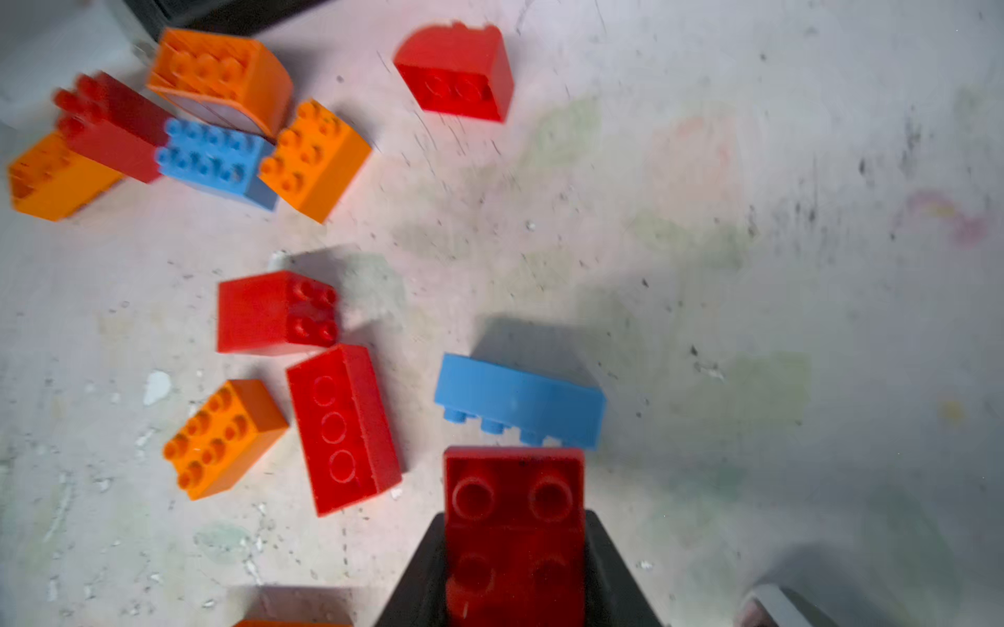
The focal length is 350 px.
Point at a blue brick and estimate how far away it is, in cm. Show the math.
Location: (552, 408)
Edges: (437, 386), (600, 425)
Apparent size = sqrt((600 - 437)**2 + (425 - 386)**2) = 168 px
Real size ~ 6.3 cm
Depth = focal length * real size / apparent size = 350 * 6.3 / 168 = 13.1 cm
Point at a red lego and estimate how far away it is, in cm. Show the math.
Location: (451, 61)
Edges: (394, 58), (511, 75)
Apparent size = sqrt((511 - 394)**2 + (75 - 58)**2) = 118 px
Real size ~ 5.4 cm
Depth = focal length * real size / apparent size = 350 * 5.4 / 118 = 16.0 cm
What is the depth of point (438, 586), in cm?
7.4
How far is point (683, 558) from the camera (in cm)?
14.1
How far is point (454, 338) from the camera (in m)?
0.17
